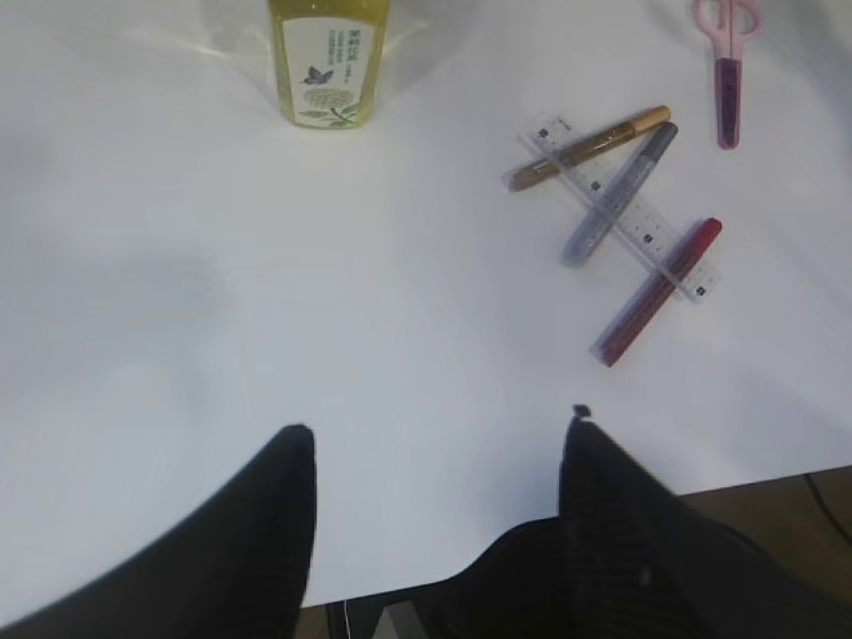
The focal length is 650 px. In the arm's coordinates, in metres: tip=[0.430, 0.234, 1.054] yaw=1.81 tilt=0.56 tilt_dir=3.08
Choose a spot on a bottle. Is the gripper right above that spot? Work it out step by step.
Bottle: pixel (328, 60)
Where the gripper would land: (347, 425)
Error right in the image ≈ -0.019 m
Error up in the image ≈ 0.187 m
Image right, in the arm's axes = (cos(yaw), sin(yaw)) = (cos(1.81), sin(1.81)) = (-0.237, 0.972)
Image up, in the arm's axes = (-sin(yaw), cos(yaw)) = (-0.972, -0.237)
Move = error right × image right + error up × image up = -0.019 × (-0.237, 0.972) + 0.187 × (-0.972, -0.237) = (-0.177, -0.063) m
Goal = tip + move = (0.430, 0.234) + (-0.177, -0.063) = (0.253, 0.171) m
Distance to move = √((-0.177)² + (-0.063)²) = 0.188 m
Lined up (within 0.02 m)? 0.188 ≥ 0.02, so no
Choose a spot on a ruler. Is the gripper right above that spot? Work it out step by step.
Ruler: pixel (621, 207)
Where the gripper would land: (347, 425)
Error right in the image ≈ 0.181 m
Error up in the image ≈ 0.146 m
Image right, in the arm's axes = (cos(yaw), sin(yaw)) = (cos(1.81), sin(1.81)) = (-0.237, 0.972)
Image up, in the arm's axes = (-sin(yaw), cos(yaw)) = (-0.972, -0.237)
Move = error right × image right + error up × image up = 0.181 × (-0.237, 0.972) + 0.146 × (-0.972, -0.237) = (-0.185, 0.141) m
Goal = tip + move = (0.430, 0.234) + (-0.185, 0.141) = (0.245, 0.375) m
Distance to move = √((-0.185)² + 0.141²) = 0.233 m
Lined up (within 0.02 m)? 0.233 ≥ 0.02, so no
